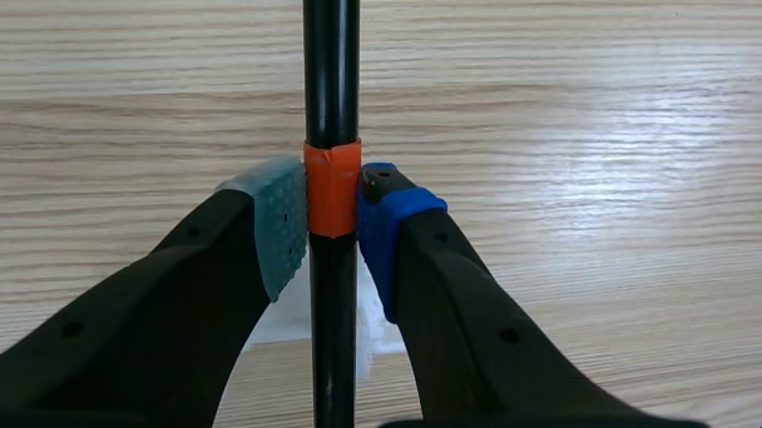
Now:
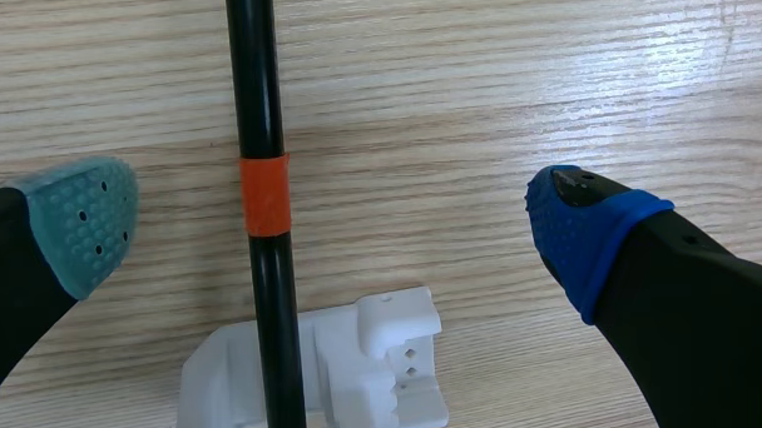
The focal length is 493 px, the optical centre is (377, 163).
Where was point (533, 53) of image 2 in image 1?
[501, 43]
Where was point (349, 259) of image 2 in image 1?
hidden
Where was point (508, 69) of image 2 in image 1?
[481, 55]
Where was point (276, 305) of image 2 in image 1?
moved
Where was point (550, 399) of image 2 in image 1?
hidden
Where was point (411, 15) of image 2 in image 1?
[408, 8]
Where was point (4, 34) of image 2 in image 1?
[106, 0]
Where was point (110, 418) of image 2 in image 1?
hidden
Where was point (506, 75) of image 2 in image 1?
[480, 60]
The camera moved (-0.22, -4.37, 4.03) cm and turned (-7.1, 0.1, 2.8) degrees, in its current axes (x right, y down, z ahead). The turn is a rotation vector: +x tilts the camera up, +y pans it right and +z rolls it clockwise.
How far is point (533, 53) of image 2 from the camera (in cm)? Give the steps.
Same point in image 1: (501, 43)
Lens distortion: small
With the camera's turn undone = (501, 43) rotated by (7.1, -0.1, -2.8) degrees = (497, -30)
Shift in y = -30 - 53 = -83 px
Pixels from centre = -30 - 163 = -193 px
Depth = (focal length · move down - pixels from centre · move ahead) / shift = (493 · (-4.37) - (-193) · 4.03) / (-83) = (-2154.41 - (-777.79)) / (-83) = -1376.62 / (-83) = 16.6 cm
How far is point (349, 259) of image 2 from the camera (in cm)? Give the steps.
Same point in image 1: hidden, so can't triangulate
Estimated depth ≈ 17.8 cm
